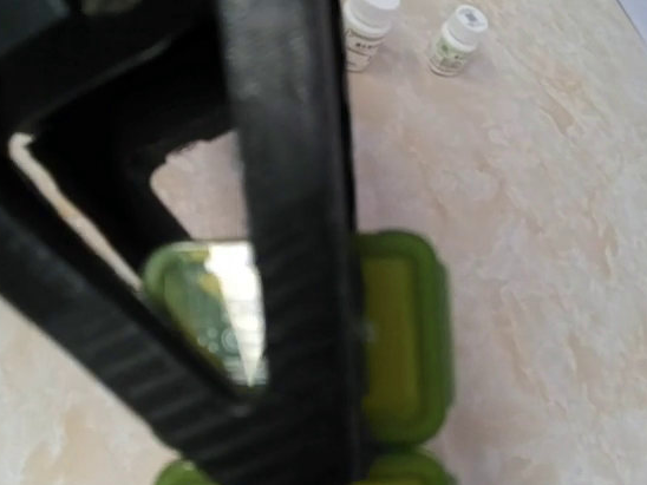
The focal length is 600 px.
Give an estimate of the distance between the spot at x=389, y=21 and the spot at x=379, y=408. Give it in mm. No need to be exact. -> 340 mm.
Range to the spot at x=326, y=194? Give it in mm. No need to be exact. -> 61 mm.
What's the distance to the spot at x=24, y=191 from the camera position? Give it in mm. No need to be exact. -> 69 mm.
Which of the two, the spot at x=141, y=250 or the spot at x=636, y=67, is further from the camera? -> The spot at x=636, y=67.
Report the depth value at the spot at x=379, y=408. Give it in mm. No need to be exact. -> 76 mm.
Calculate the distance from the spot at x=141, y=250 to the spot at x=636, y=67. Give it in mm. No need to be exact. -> 587 mm.
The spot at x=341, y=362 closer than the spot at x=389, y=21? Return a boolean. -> True
